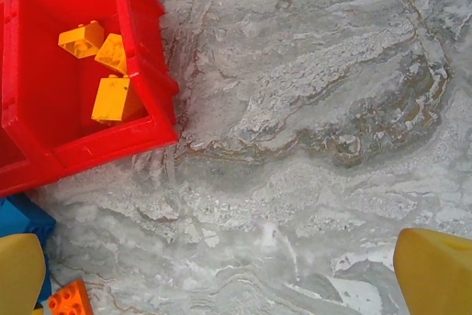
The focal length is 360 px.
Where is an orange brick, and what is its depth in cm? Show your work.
Location: (70, 306)
Edges: (52, 314), (87, 297)
Size in the image = √((87 − 52)² + (314 − 297)²) = 39 px
Actual size ≈ 3.2 cm
Depth = focal length × actual size / size in the image = 360 × 3.2 / 39 = 29.5 cm
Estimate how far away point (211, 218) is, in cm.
28.5
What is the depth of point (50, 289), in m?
0.316
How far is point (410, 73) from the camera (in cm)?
26.2
